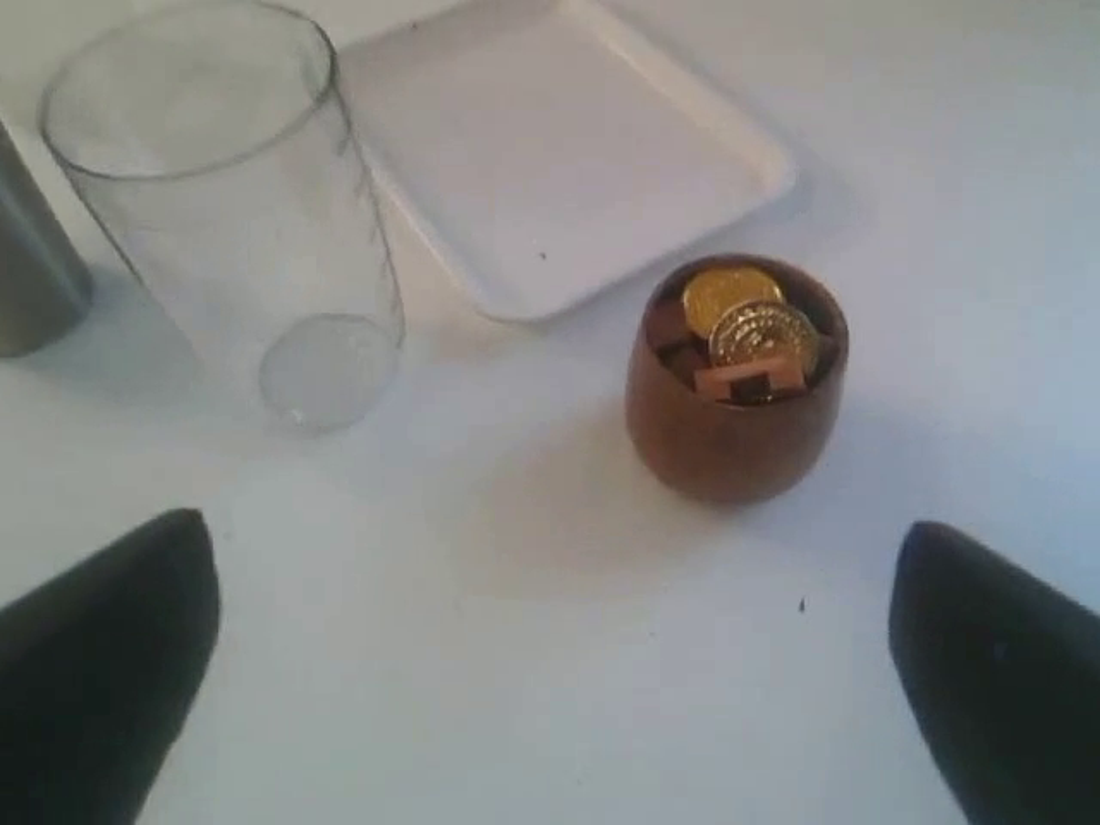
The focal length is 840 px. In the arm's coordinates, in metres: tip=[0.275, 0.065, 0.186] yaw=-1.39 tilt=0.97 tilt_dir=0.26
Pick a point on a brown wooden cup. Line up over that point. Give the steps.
Brown wooden cup: at (739, 384)
Where the gripper would land: (599, 808)
Error right in the image ≈ 0.049 m
Error up in the image ≈ 0.109 m
Image right, in the arm's axes = (cos(yaw), sin(yaw)) = (cos(-1.39), sin(-1.39)) = (0.180, -0.984)
Image up, in the arm's axes = (-sin(yaw), cos(yaw)) = (0.984, 0.180)
Move = error right × image right + error up × image up = 0.049 × (0.180, -0.984) + 0.109 × (0.984, 0.180) = (0.116, -0.029) m
Goal = tip + move = (0.275, 0.065) + (0.116, -0.029) = (0.391, 0.036) m
Length of the move = √(0.116² + (-0.029)²) = 0.120 m
Lined up before the move (within 0.02 m)? 0.120 ≥ 0.02, so no
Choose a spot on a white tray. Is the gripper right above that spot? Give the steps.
White tray: at (550, 155)
Where the gripper would land: (599, 808)
Error right in the image ≈ -0.016 m
Error up in the image ≈ 0.306 m
Image right, in the arm's axes = (cos(yaw), sin(yaw)) = (cos(-1.39), sin(-1.39)) = (0.180, -0.984)
Image up, in the arm's axes = (-sin(yaw), cos(yaw)) = (0.984, 0.180)
Move = error right × image right + error up × image up = -0.016 × (0.180, -0.984) + 0.306 × (0.984, 0.180) = (0.298, 0.071) m
Goal = tip + move = (0.275, 0.065) + (0.298, 0.071) = (0.573, 0.136) m
Length of the move = √(0.298² + 0.071²) = 0.306 m
Lined up (within 0.02 m)? 0.306 ≥ 0.02, so no
